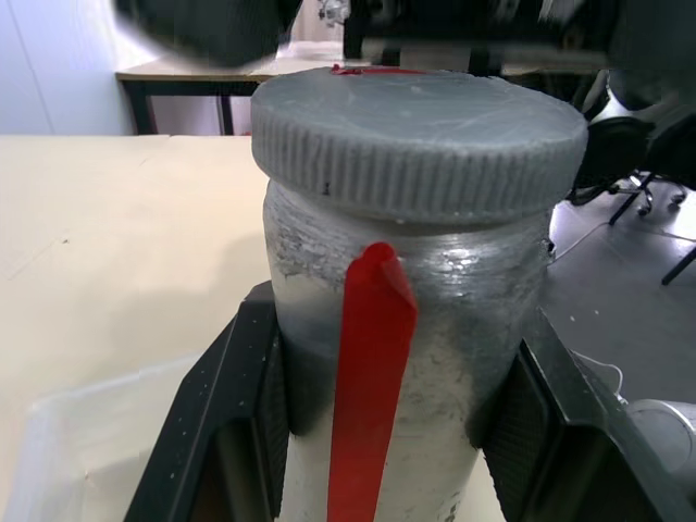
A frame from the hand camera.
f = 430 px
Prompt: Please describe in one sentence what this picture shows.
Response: A gripper with black fingers holds a scuffed jar with a ribbed grey lid and a strip of red tape on its side, with a pale tabletop and a grey floor in the background.

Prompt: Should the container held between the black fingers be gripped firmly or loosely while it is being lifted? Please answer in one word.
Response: Firmly

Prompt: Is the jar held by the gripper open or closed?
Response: The jar is closed.

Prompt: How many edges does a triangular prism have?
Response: Nine edges

Prompt: Quick one: depth of the jar @ x=407, y=358 (cm)?
Response: 5.9 cm

Prompt: Between the point at x=454, y=22 and the point at x=545, y=328, what's closest to the camera?
Response: the point at x=545, y=328

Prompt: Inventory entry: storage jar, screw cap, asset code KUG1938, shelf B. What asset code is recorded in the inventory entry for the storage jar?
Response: KUG1938

